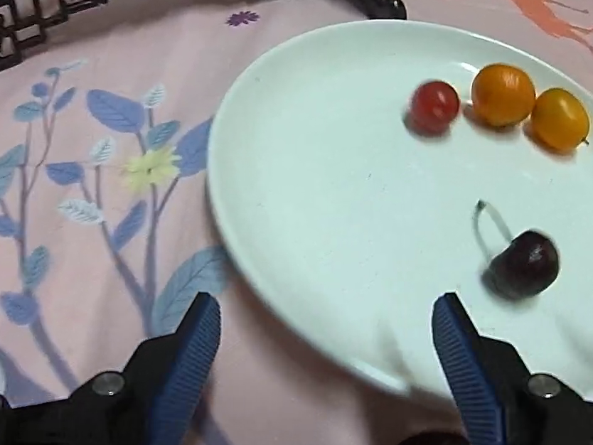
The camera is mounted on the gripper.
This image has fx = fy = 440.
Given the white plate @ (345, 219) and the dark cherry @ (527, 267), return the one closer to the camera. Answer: The dark cherry
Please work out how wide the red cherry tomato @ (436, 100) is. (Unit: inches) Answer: 1in
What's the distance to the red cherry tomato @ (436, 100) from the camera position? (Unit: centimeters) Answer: 23cm
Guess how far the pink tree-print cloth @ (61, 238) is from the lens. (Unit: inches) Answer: 7in
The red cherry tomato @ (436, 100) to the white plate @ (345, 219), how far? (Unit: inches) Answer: 3in
